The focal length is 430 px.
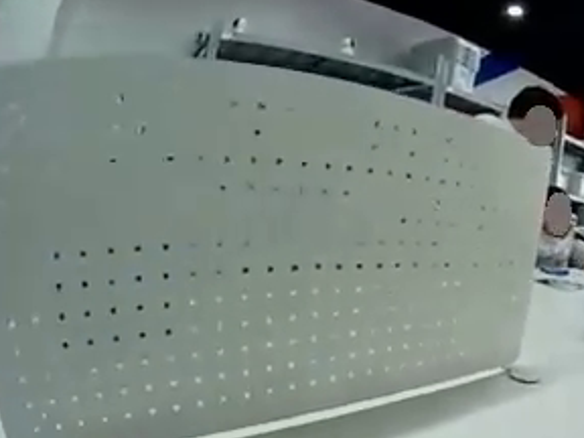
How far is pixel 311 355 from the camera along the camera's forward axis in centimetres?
44.5

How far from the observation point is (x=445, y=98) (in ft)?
9.70

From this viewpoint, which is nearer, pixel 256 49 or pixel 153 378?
pixel 153 378

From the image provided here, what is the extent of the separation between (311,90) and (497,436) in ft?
1.41

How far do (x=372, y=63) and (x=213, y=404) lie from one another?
2.52 meters

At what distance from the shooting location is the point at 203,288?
394mm

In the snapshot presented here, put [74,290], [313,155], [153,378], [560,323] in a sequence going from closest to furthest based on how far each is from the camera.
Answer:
[74,290] → [153,378] → [313,155] → [560,323]

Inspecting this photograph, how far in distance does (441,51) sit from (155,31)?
6.523 feet

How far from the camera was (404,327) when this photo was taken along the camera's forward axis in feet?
1.62

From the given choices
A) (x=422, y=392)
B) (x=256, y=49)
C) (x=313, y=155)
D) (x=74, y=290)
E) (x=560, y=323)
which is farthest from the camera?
(x=256, y=49)

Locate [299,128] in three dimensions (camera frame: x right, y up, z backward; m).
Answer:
(0.003, 0.088, -0.415)

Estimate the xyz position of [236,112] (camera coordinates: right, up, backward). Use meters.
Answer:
(-0.056, 0.099, -0.389)

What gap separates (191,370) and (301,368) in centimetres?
12.2

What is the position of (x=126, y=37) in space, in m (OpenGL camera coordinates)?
(-1.138, 1.204, -2.469)

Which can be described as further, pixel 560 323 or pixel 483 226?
pixel 560 323

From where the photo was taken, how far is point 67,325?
34.5 cm

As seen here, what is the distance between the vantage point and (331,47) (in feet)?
10.03

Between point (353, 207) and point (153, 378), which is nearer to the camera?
point (153, 378)

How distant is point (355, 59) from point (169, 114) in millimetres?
2378

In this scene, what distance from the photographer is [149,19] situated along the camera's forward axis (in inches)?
99.08

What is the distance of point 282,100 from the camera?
40.5 centimetres

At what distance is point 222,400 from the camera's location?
408 mm

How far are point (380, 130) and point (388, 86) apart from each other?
273.5cm
